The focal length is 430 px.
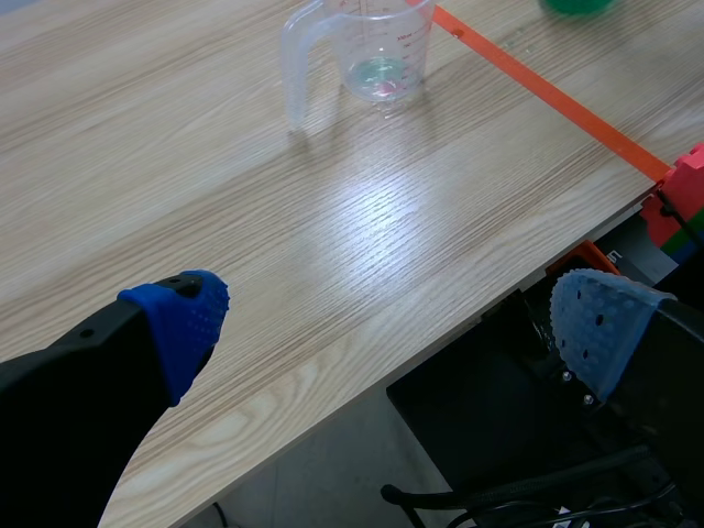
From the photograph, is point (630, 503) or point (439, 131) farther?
point (630, 503)

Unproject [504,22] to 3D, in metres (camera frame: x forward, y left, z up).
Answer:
(0.415, -0.145, 0.243)

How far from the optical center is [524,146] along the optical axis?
342 millimetres

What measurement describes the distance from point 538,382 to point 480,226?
0.248 metres

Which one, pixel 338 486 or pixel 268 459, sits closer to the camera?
pixel 268 459

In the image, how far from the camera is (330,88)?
392mm

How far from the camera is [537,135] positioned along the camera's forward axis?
1.136 ft

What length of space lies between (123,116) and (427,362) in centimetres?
40.4

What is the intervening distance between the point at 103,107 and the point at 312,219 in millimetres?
251

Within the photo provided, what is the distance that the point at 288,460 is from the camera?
3.059 feet

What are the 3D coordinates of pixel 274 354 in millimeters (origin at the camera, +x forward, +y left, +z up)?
(280, 52, -53)

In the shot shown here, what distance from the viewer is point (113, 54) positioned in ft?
1.460

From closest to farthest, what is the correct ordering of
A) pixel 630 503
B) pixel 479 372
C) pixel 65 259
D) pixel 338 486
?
pixel 65 259 → pixel 630 503 → pixel 479 372 → pixel 338 486

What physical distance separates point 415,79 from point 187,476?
34.3cm

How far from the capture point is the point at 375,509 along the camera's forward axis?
877 millimetres

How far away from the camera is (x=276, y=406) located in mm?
265

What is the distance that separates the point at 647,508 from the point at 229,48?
1.958 ft

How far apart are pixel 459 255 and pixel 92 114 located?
36.2 centimetres

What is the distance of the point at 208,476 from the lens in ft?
0.818

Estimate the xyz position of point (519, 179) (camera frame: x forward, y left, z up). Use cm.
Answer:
(32.8, -12.5, 7.1)

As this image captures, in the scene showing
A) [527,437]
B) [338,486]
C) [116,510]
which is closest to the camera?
[116,510]

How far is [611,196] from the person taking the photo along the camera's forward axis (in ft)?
1.031

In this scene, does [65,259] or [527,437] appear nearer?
[65,259]
